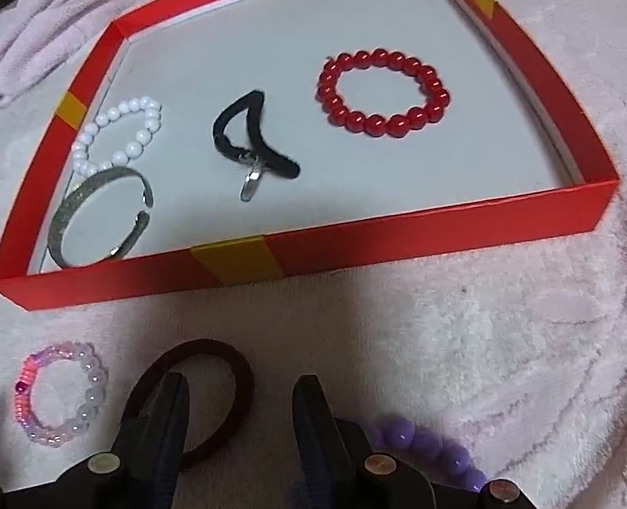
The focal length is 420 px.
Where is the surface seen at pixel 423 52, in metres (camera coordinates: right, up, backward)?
(0.063, 0.108, -0.203)

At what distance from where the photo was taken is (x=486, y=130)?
0.553ft

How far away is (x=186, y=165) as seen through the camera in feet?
0.640

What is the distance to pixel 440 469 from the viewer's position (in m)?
0.108

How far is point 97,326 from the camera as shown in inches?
6.43

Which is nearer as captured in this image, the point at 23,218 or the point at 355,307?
the point at 355,307

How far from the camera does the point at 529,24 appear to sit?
21.4cm

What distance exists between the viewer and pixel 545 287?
132mm

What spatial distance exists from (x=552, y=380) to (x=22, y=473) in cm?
21.3

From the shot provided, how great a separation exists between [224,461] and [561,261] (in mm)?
138

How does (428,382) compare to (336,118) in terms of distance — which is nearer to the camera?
(428,382)

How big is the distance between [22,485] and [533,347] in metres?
0.211

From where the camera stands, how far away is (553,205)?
123 millimetres

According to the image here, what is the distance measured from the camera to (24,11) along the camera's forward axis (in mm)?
374

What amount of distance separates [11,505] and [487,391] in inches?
5.15

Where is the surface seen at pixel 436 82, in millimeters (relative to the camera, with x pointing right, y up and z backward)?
(60, 79, -178)

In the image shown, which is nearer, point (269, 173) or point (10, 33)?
point (269, 173)

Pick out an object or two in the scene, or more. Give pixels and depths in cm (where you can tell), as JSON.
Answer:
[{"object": "pink bead bracelet", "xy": [62, 395]}, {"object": "ring", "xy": [253, 143]}, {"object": "purple bracelet", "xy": [427, 443]}, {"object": "white bead bracelet", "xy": [120, 130]}, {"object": "shallow red box", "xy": [536, 211], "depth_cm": 12.6}, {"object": "red bead bracelet", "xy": [382, 92]}]
